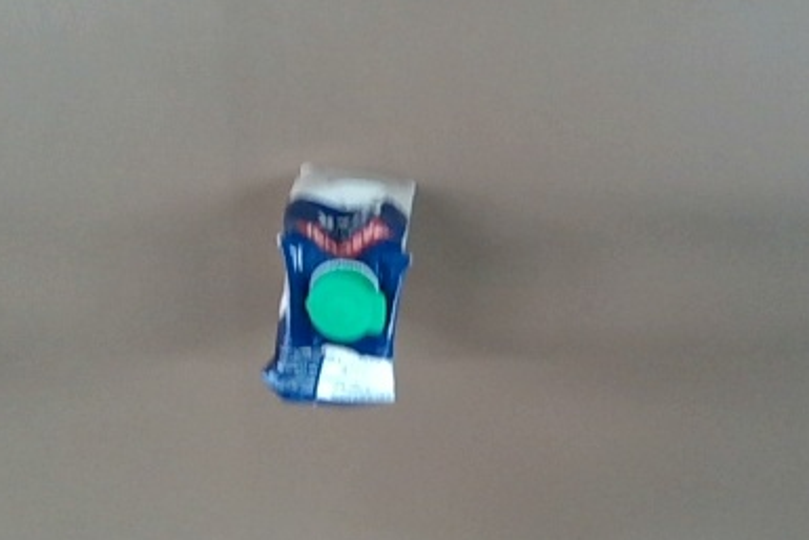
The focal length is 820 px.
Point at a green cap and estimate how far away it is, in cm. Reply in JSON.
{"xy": [349, 307], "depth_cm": 35.8}
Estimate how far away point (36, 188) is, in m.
0.53
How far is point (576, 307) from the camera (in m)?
0.56
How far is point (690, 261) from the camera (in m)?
0.55
